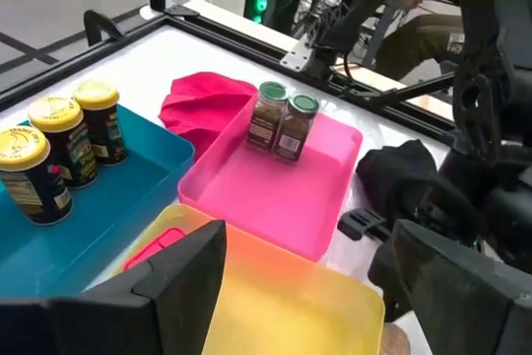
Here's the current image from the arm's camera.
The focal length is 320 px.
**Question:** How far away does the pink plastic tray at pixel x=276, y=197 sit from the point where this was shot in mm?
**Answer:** 472 millimeters.

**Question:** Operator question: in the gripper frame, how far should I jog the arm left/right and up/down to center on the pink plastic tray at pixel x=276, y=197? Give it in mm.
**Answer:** Left: 23 millimeters; down: 130 millimeters.

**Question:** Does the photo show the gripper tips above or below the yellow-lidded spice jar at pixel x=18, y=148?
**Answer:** Below.

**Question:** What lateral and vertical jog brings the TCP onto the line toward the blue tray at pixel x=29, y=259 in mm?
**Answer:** Left: 286 millimeters; down: 142 millimeters.

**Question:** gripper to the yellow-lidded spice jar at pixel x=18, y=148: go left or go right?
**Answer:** Left.

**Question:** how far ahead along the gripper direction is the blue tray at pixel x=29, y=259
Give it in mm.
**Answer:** 194 millimeters.

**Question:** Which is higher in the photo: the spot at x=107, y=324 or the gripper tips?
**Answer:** The gripper tips.

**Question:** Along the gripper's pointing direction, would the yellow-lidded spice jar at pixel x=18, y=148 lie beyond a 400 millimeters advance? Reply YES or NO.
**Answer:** NO.

